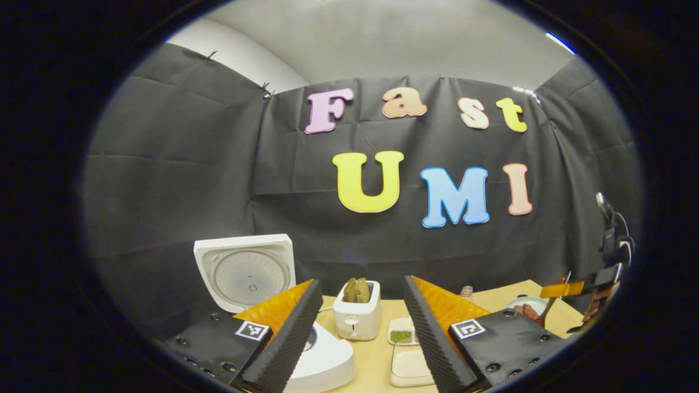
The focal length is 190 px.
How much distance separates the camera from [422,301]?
0.096 meters

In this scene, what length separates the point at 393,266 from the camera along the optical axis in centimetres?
85.6

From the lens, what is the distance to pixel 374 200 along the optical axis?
2.966 ft

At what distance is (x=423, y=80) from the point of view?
88.5 centimetres

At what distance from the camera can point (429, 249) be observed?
2.696 feet

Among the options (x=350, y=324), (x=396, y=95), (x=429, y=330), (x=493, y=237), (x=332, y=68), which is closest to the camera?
(x=429, y=330)

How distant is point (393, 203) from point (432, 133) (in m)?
0.469

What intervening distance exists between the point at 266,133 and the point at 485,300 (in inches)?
61.84

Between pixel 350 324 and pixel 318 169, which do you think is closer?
pixel 350 324

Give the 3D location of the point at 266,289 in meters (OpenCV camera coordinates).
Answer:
(-0.246, 0.304, 0.448)

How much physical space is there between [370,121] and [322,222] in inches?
25.81

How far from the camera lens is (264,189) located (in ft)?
3.336

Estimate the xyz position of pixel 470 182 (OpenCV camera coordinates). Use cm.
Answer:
(60.4, -8.2, 80.1)

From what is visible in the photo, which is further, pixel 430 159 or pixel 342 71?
pixel 342 71

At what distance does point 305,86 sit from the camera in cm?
104.9

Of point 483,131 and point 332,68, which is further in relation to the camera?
point 332,68

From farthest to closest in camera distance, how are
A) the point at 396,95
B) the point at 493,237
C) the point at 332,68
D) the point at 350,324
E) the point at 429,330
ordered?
1. the point at 332,68
2. the point at 396,95
3. the point at 493,237
4. the point at 350,324
5. the point at 429,330

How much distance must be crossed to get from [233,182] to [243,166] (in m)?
0.133

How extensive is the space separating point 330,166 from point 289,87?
5.911ft

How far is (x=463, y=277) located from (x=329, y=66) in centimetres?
286.5

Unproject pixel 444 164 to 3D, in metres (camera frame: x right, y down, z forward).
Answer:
(0.473, -0.186, 0.843)

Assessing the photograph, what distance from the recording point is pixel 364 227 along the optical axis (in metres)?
0.901

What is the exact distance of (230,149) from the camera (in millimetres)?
893
